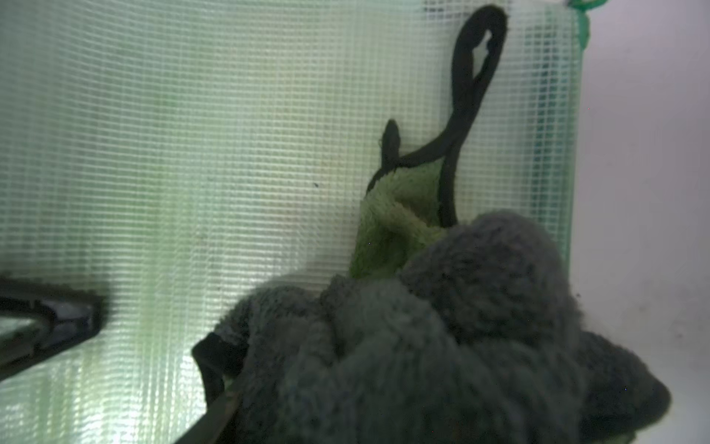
<question>Would you say the spot at pixel 84,239 lies more than 20 centimeters from where the camera is?
(A) Yes (B) No</question>
<answer>(B)</answer>
<question>Guess how far the spot at pixel 175,313 is from the lens.
(A) 11.0 centimeters (B) 6.9 centimeters (C) 27.5 centimeters (D) 17.4 centimeters</question>
<answer>(A)</answer>
<question>From the camera, how far is the spot at pixel 428,77?
(A) 11.2 centimeters (B) 17.9 centimeters</question>
<answer>(A)</answer>
<question>Is the spot at pixel 246,428 farther from the camera than the spot at pixel 142,184, or is it the other way around?
(A) the spot at pixel 142,184 (B) the spot at pixel 246,428</question>
<answer>(A)</answer>
<question>is the spot at pixel 247,177 closer than 4.6 centimeters to the camera
(A) No (B) Yes</question>
<answer>(A)</answer>
<question>Tell me the distance from the viewpoint to the spot at pixel 222,337.
(A) 10.4 centimeters (B) 2.2 centimeters (C) 4.7 centimeters</question>
<answer>(A)</answer>
